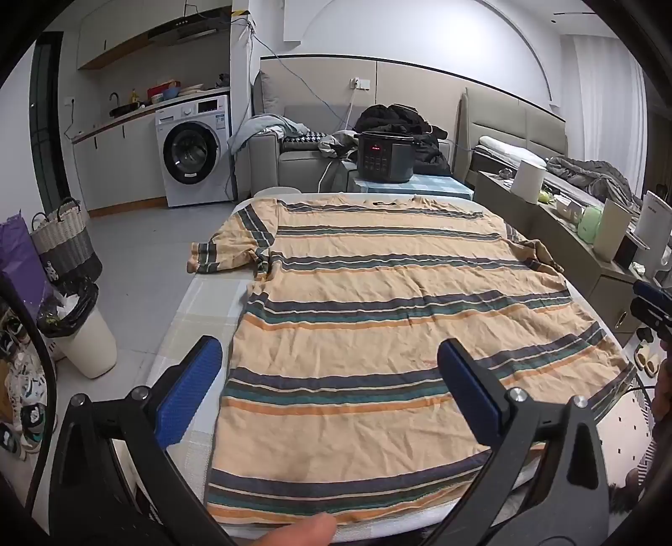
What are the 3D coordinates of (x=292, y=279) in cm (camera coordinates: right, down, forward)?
(-6.0, 1.9, 41.3)

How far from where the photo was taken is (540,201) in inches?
27.67

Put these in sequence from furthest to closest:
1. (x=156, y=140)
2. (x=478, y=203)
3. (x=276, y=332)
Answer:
(x=156, y=140) → (x=478, y=203) → (x=276, y=332)

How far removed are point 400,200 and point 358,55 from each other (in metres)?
2.36

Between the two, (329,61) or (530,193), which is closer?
(530,193)

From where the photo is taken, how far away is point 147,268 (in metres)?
1.33

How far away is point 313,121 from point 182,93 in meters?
1.32

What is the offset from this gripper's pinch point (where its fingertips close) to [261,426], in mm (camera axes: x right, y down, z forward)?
(-63, 110, 65)

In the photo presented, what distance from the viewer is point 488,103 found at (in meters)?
2.18

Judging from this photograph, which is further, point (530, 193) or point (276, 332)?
point (530, 193)

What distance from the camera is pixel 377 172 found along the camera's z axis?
1176 millimetres

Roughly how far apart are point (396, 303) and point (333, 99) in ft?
8.23

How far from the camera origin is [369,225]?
0.58 metres

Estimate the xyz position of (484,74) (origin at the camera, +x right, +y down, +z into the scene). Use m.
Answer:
(1.845, -2.318, 2.015)

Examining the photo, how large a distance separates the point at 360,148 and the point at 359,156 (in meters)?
0.04

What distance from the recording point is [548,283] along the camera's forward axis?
395 mm

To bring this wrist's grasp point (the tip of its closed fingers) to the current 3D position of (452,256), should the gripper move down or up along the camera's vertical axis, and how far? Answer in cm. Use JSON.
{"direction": "up", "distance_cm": 5.8}

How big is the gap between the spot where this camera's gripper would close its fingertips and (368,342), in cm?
19.3

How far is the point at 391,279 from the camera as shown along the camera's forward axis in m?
0.42

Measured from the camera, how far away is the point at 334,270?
17.29 inches

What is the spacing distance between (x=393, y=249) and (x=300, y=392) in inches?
13.50

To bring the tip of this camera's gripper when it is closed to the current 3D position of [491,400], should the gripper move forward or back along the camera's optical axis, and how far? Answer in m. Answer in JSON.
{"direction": "back", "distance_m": 0.066}

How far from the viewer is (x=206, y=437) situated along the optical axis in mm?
180

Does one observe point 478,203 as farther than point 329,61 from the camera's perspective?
No

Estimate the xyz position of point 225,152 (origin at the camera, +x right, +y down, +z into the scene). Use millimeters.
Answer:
(-884, -973, 1905)

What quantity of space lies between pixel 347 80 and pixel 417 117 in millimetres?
835

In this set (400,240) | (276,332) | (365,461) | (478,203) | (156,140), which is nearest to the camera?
(365,461)
